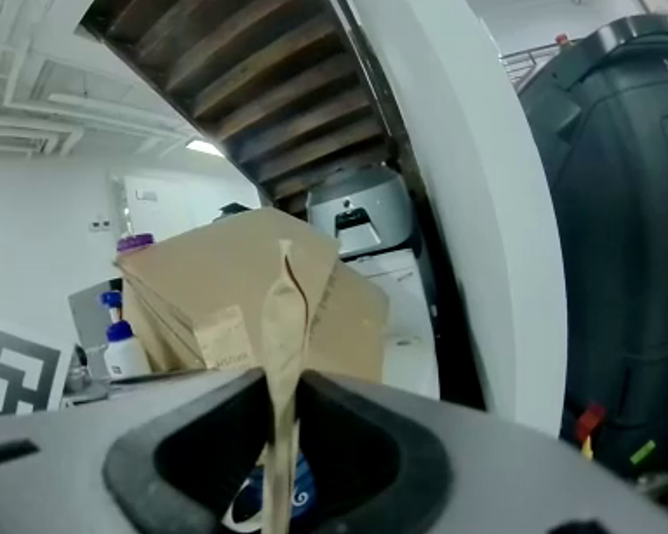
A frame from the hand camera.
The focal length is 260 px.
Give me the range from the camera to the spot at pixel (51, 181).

1.43 m

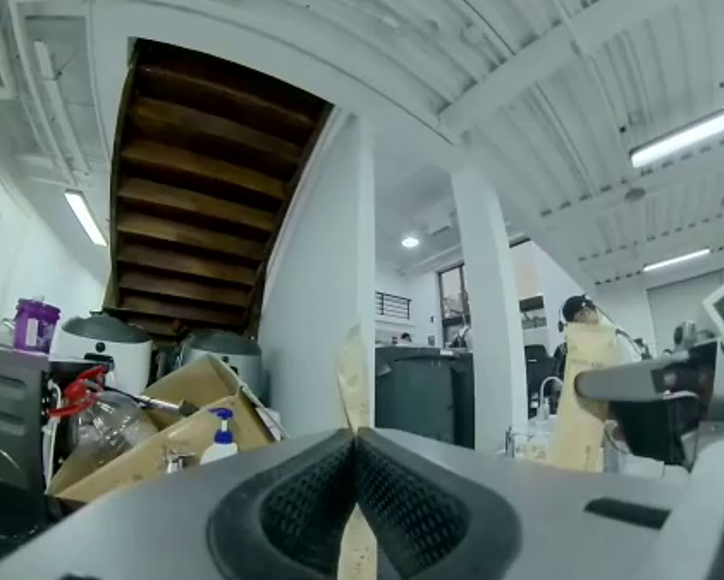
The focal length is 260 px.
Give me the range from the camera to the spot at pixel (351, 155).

1.41 m

